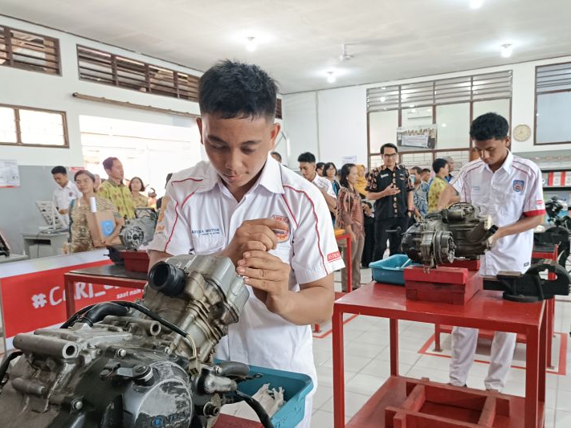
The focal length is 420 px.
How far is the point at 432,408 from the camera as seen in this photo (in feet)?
7.03

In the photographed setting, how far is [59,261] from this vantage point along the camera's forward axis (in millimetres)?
3637

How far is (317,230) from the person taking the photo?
113 cm

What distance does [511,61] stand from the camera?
347 inches

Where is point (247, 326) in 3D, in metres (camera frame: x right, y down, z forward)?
(-0.10, 0.30, 1.14)

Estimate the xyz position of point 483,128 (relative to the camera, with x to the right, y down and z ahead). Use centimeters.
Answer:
(118, -51, 247)

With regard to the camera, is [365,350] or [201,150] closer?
[365,350]

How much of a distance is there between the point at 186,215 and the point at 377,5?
225 inches

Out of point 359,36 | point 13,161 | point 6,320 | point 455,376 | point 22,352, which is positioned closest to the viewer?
point 22,352

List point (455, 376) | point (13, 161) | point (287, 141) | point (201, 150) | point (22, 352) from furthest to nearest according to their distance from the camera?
1. point (287, 141)
2. point (201, 150)
3. point (13, 161)
4. point (455, 376)
5. point (22, 352)

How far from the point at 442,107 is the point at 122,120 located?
22.9 ft

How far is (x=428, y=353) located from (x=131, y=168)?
748cm

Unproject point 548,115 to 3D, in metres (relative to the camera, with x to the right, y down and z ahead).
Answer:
(5.58, -2.10, 8.77)

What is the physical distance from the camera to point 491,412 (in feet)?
6.28

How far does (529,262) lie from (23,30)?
22.7ft

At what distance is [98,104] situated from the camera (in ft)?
23.0

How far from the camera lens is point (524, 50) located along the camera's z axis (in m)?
8.10

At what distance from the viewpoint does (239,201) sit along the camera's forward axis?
1188 millimetres

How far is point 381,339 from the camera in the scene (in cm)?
364

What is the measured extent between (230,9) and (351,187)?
118 inches

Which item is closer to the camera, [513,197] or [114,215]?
[513,197]

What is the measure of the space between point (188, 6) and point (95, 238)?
350 centimetres

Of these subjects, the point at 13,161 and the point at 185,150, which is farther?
the point at 185,150
